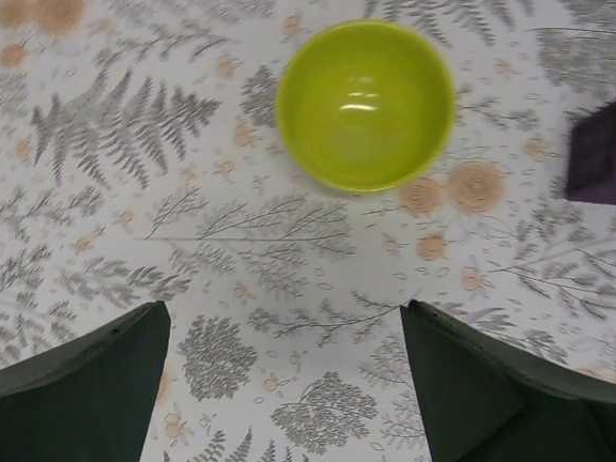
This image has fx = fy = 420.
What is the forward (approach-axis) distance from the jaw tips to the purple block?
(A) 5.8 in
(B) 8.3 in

A

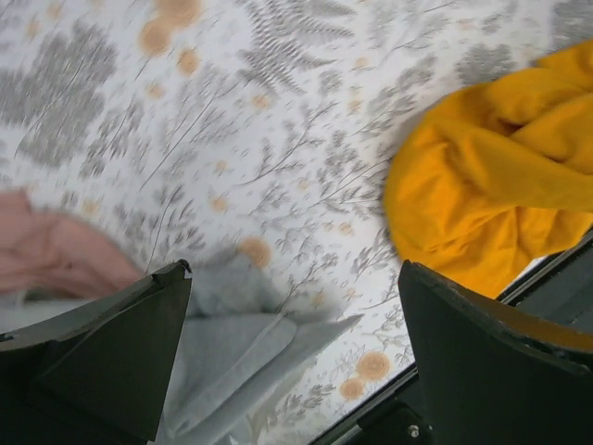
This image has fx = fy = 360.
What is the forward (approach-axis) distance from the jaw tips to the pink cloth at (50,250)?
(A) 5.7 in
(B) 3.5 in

A

